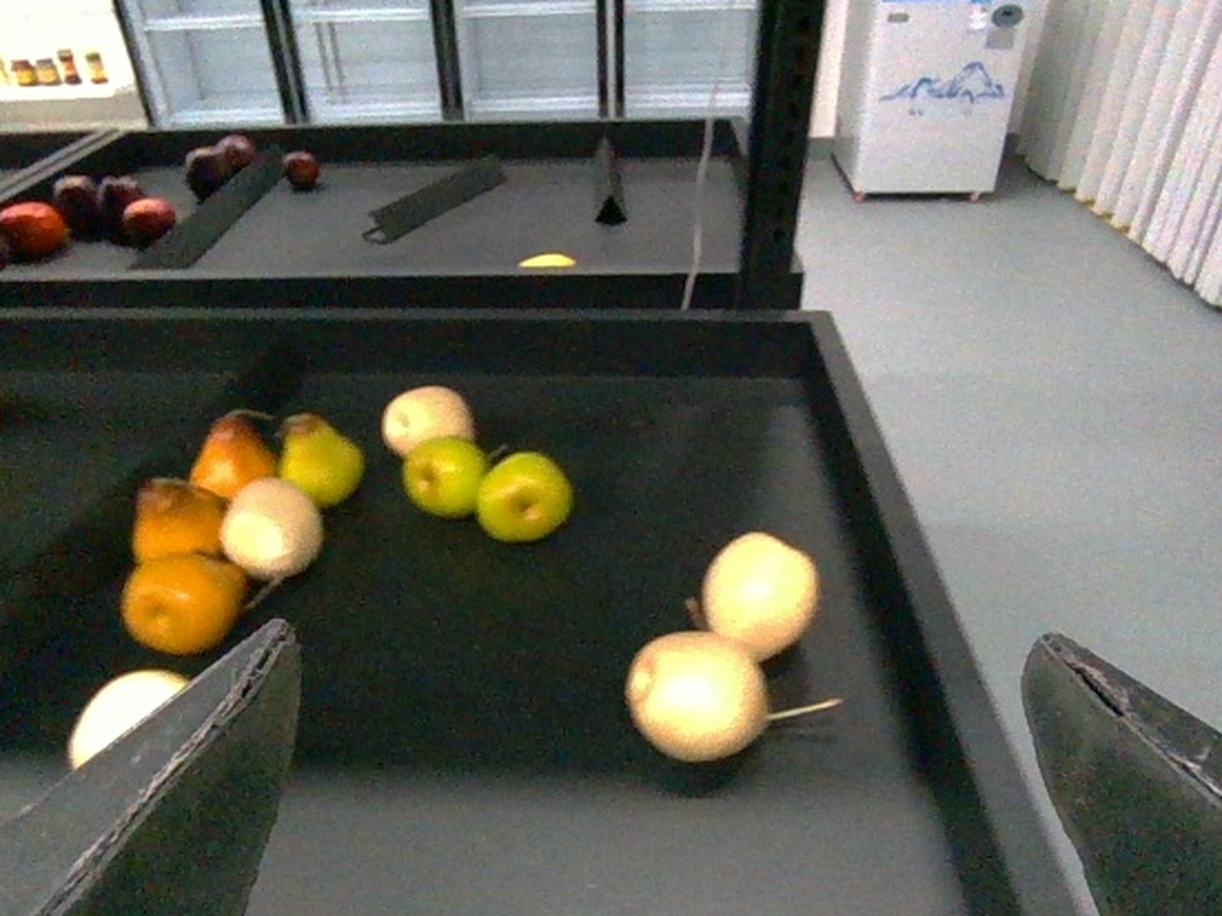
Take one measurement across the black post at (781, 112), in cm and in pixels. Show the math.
True size ≈ 5.6 cm
Endpoints: (753, 109), (808, 115)
Apparent size = sqrt((808 - 753)^2 + (115 - 109)^2) = 55 px
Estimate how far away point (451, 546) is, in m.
0.757
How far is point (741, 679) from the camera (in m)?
0.535
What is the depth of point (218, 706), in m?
0.082
